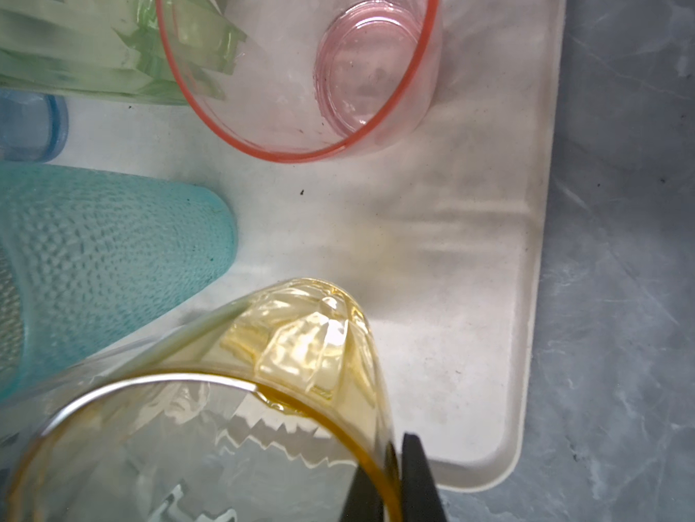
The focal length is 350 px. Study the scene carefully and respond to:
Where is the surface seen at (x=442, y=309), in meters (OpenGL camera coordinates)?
(0.054, -0.025, -0.190)

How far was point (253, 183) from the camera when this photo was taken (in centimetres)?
21.5

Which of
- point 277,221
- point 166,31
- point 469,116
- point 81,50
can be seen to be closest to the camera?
point 166,31

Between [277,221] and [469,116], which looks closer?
[469,116]

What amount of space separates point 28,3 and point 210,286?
154mm

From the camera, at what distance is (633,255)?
0.506ft

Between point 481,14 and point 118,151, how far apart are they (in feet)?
0.76

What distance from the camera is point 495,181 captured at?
0.17m

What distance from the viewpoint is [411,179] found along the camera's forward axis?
7.15 inches

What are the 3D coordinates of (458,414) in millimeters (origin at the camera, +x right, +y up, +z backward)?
(66, -84, -199)

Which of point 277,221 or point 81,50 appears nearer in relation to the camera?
point 81,50

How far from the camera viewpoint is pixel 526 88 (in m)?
0.15

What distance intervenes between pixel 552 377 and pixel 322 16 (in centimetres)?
21.7

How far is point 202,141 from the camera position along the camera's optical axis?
221 mm

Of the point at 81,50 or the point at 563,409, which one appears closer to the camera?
the point at 81,50

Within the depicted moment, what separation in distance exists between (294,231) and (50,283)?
111 mm

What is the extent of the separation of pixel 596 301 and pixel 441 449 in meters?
0.12

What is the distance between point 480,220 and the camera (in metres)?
0.17

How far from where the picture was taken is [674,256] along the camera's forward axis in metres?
0.15

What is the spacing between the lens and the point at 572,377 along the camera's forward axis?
17.5cm

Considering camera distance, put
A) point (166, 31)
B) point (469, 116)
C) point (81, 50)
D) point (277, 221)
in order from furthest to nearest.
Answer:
point (277, 221), point (469, 116), point (81, 50), point (166, 31)

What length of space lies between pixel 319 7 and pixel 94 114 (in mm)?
165

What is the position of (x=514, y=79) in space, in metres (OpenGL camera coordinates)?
(0.079, 0.080, -0.155)
